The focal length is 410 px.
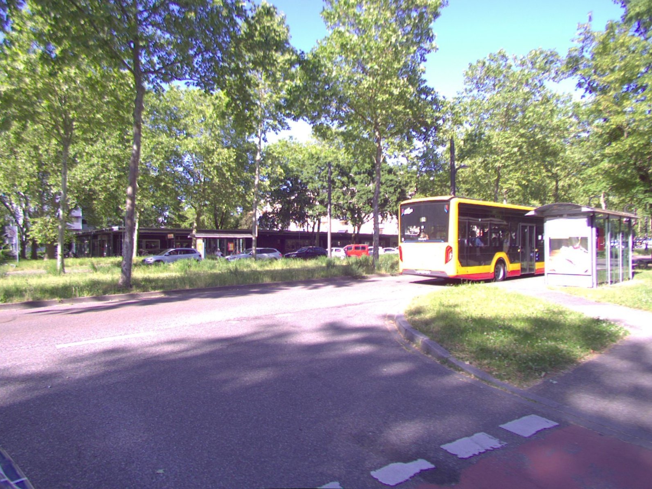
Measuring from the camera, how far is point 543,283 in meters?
14.9

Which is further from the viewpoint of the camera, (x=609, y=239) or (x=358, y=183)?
(x=358, y=183)

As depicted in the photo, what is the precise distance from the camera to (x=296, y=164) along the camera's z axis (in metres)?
54.0

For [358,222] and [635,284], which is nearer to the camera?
[635,284]

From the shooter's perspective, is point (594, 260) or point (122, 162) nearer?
point (594, 260)

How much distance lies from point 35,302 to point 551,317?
1227cm

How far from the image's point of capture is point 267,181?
47.5m

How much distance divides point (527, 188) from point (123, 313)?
58.0 m

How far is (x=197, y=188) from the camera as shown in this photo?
41.8 meters

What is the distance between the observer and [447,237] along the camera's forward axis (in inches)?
565

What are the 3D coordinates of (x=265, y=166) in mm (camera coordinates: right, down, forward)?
(-6972, -8591, 45975)

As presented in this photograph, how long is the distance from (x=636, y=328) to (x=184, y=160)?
40991mm

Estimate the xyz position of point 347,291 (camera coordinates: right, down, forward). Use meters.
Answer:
(0.75, 1.58, 14.29)

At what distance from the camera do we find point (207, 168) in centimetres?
3814

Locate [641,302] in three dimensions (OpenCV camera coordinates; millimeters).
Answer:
(7286, 1303, 9755)

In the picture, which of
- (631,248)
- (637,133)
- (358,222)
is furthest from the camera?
(358,222)

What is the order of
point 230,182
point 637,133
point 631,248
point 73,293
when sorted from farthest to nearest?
point 230,182 → point 637,133 → point 631,248 → point 73,293

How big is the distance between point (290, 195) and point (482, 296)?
1651 inches

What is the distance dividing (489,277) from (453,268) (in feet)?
8.01

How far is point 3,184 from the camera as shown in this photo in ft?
119

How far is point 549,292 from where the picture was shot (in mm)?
12238

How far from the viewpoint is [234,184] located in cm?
4072

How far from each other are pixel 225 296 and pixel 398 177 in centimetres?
5425
